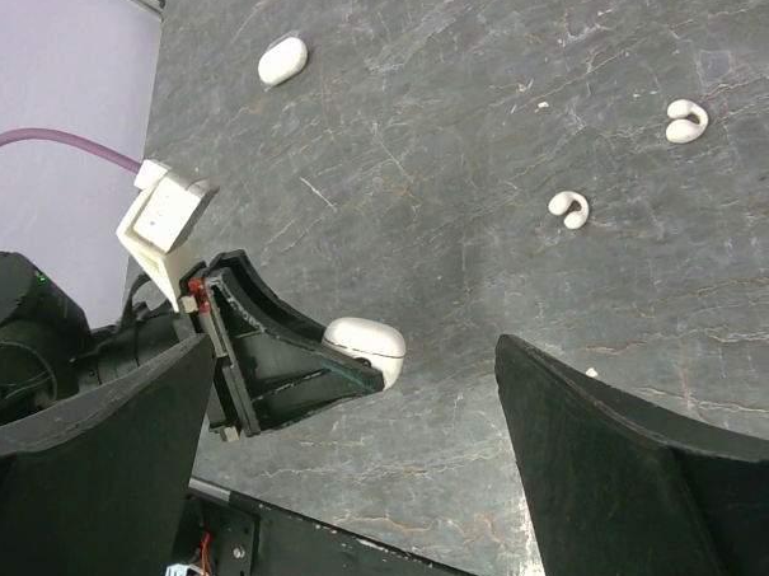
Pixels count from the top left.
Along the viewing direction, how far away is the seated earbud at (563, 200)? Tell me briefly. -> Looks like 34.8 cm.
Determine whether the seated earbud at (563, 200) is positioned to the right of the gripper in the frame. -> yes
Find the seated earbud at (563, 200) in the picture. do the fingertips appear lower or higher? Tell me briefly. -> In the picture, the fingertips appear lower than the seated earbud at (563, 200).
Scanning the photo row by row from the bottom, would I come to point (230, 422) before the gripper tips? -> Yes.
